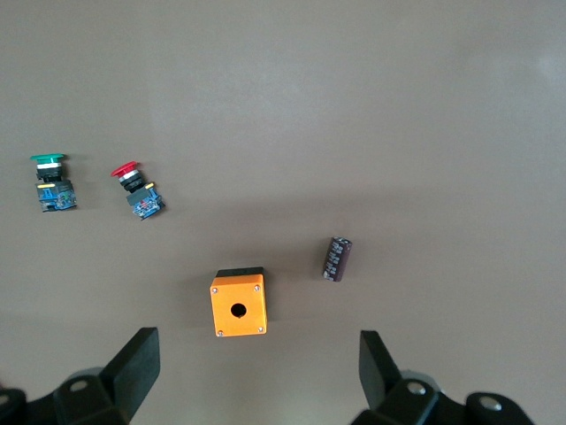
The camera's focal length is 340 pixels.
### Looking at the image, how far left or right of the fingertips is the orange box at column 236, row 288? No need to be exact. Spell it out.
Left fifty-three millimetres

### Tell me how much farther the gripper must advance to line up with the orange box. No need to be exact. Spell it out.
Three hundred one millimetres

